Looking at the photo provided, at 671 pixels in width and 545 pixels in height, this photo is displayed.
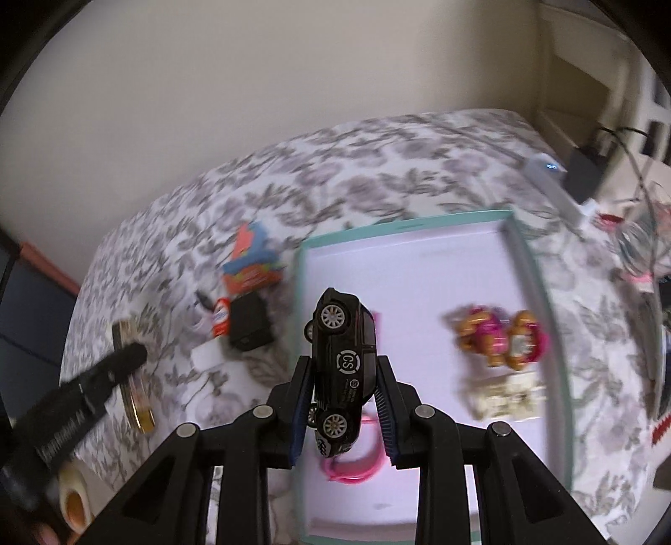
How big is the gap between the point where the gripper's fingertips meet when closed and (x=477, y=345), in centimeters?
12.7

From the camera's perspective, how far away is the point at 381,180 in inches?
12.55

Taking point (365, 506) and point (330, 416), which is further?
point (365, 506)

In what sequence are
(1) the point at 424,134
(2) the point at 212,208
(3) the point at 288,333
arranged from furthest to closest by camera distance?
(2) the point at 212,208 > (1) the point at 424,134 > (3) the point at 288,333

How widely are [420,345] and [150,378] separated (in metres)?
0.36

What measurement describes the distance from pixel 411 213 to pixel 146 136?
2.017 ft

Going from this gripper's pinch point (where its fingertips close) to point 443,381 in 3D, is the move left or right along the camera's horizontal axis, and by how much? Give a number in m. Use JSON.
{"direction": "right", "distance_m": 0.085}

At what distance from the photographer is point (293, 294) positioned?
11.00 inches

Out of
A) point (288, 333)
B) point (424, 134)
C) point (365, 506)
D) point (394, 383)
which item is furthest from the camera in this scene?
point (424, 134)

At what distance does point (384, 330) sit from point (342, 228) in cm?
13.5

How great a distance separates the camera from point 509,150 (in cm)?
29.0

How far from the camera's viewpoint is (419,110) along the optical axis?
392 millimetres

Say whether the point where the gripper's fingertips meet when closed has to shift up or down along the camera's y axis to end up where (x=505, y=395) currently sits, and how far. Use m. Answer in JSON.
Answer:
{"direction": "down", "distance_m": 0.036}

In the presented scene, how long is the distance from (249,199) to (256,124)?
7.71 inches

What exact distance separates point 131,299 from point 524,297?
0.61m

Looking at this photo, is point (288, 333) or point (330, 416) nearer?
point (330, 416)

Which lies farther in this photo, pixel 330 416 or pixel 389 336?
pixel 389 336

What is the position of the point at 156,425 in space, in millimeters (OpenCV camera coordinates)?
(-250, 177, 252)

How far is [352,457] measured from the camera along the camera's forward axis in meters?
0.19

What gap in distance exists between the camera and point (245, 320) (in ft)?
0.81

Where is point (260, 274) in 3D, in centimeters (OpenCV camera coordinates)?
(-8.9, -2.3, 27.7)

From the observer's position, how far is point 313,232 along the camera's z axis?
310 millimetres

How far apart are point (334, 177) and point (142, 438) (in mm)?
478

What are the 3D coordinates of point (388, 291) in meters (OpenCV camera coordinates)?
(0.047, -0.004, 0.247)

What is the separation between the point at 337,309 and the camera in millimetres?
108

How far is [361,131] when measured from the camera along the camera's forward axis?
1.276ft

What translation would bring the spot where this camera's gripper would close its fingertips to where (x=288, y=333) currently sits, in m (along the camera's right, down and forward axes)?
(-0.055, 0.002, 0.132)
